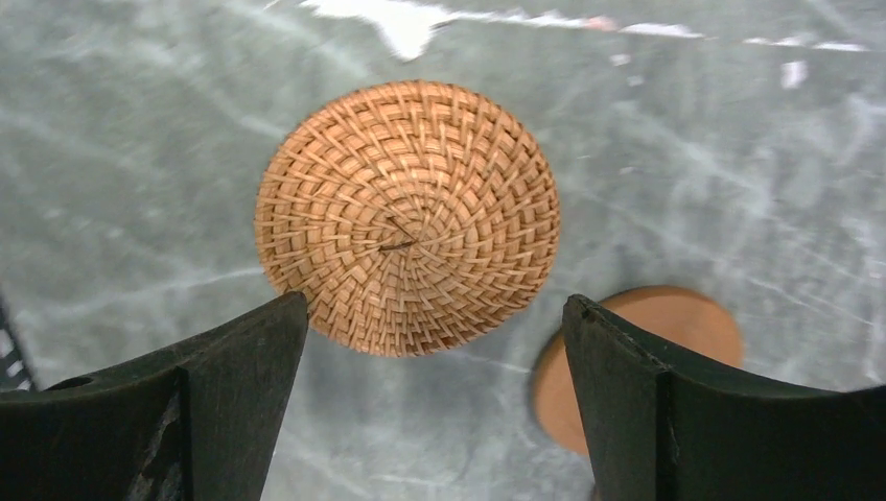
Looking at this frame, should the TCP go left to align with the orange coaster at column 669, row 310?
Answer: no
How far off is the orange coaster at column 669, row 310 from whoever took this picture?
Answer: 6.9 inches
